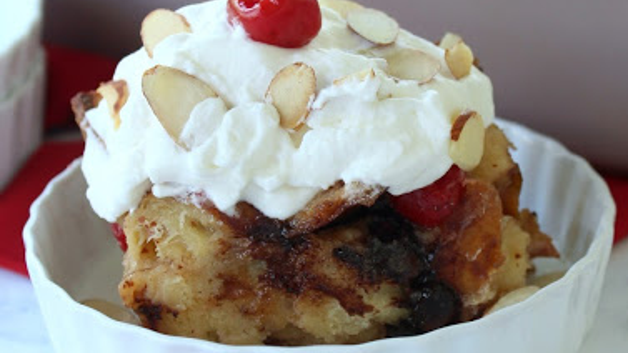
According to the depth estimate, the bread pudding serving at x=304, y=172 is 16 inches from the camera.
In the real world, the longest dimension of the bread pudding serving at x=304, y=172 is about 4 inches.
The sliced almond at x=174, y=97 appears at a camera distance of 16 inches.
